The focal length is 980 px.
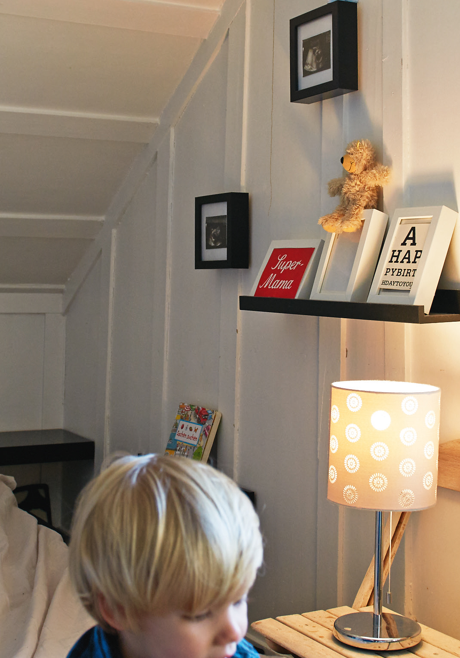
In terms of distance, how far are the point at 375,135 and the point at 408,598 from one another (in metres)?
1.09

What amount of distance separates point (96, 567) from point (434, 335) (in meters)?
1.31

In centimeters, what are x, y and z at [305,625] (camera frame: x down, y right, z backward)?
(62, 16, -202)

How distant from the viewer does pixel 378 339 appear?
2.34 m

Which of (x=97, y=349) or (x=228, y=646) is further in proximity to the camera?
(x=97, y=349)

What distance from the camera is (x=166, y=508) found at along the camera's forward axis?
1.02m

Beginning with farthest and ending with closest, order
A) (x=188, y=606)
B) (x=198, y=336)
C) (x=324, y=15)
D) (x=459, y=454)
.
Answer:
1. (x=198, y=336)
2. (x=324, y=15)
3. (x=459, y=454)
4. (x=188, y=606)

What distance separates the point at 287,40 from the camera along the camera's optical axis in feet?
8.95

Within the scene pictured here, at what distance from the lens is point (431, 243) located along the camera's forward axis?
2074 mm

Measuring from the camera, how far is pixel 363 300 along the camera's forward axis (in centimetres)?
223

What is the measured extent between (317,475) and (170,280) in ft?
3.33

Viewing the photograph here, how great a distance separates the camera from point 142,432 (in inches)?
138

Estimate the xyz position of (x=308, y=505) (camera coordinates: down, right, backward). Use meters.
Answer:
(0.47, 0.21, -2.61)

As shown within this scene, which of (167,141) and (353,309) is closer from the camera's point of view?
(353,309)

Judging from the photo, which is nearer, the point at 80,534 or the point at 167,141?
the point at 80,534

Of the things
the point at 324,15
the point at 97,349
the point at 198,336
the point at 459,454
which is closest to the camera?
the point at 459,454

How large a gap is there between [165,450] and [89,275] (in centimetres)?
102

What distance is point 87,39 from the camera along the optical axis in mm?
2986

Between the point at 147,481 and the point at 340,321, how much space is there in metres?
1.49

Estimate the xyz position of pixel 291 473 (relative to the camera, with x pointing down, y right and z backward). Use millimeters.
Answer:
(398, 170, -2685)

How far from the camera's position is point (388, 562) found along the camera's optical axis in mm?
2145

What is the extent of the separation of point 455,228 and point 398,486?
604 millimetres

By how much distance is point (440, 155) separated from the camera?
217cm
